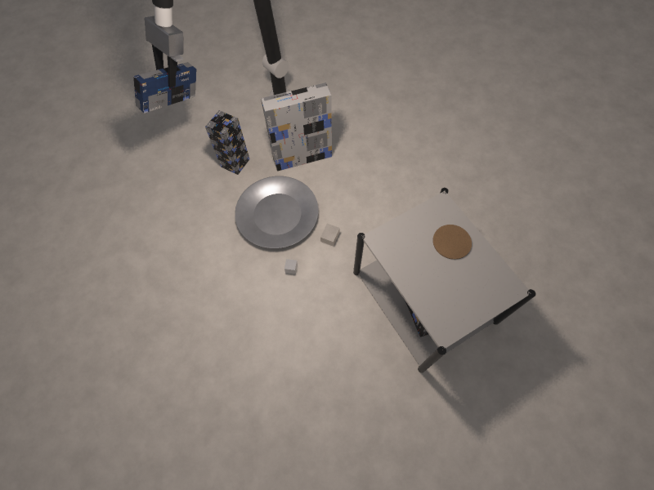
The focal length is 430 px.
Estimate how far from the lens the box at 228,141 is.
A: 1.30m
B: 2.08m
A

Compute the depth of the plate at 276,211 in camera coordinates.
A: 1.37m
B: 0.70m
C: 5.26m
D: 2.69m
A

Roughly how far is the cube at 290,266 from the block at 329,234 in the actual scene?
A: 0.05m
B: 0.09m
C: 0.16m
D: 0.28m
C

